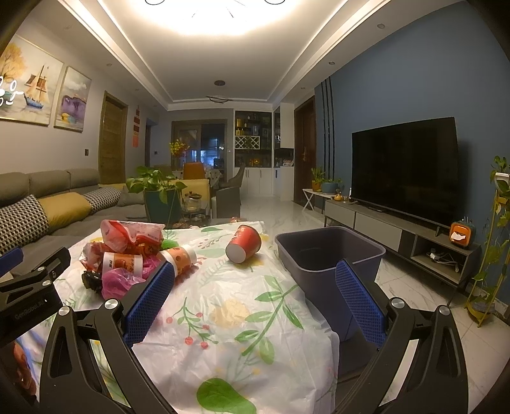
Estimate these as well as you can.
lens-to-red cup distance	45.1 centimeters
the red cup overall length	9.6 centimeters
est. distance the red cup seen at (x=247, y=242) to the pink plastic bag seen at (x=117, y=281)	29.2 centimeters
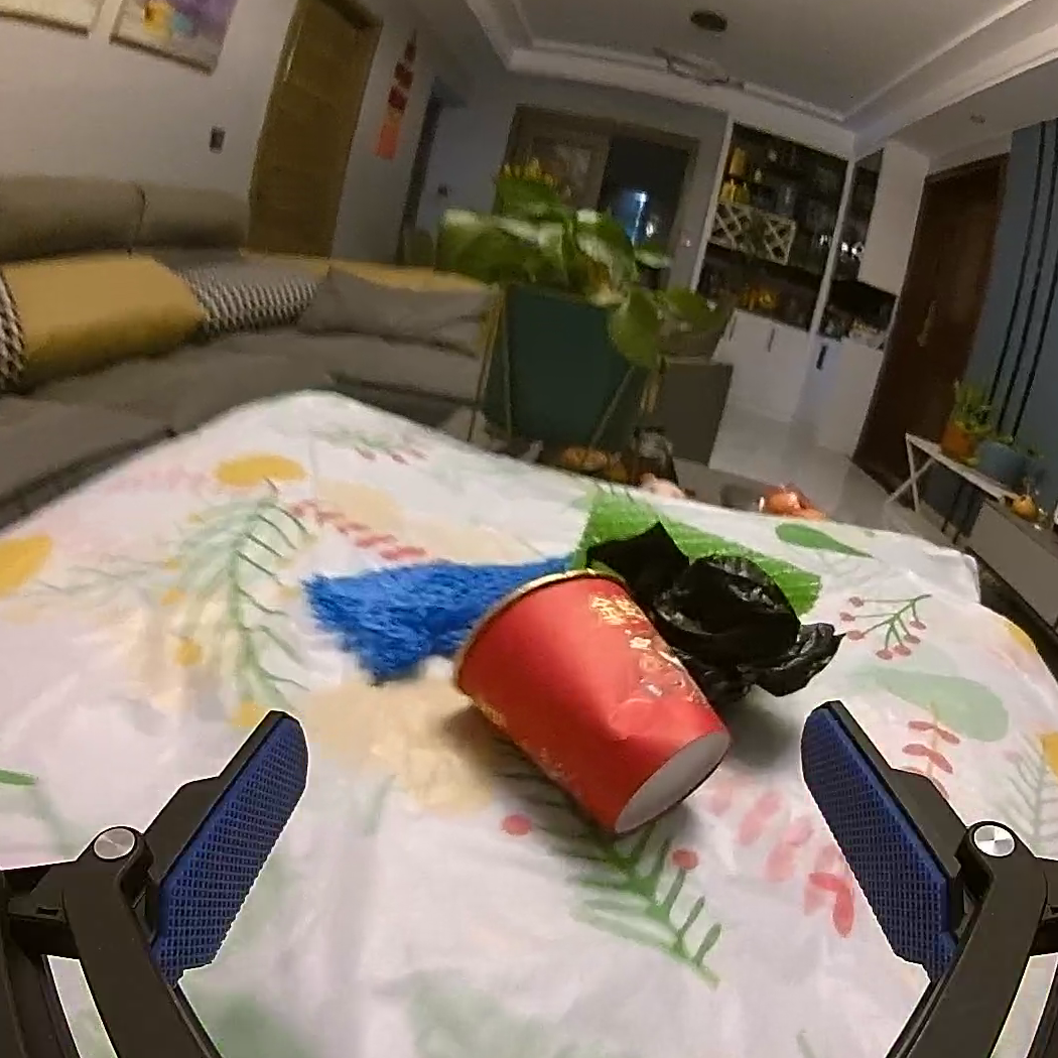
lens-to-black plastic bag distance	24.7 centimeters
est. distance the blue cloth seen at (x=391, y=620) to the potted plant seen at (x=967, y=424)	290.7 centimeters
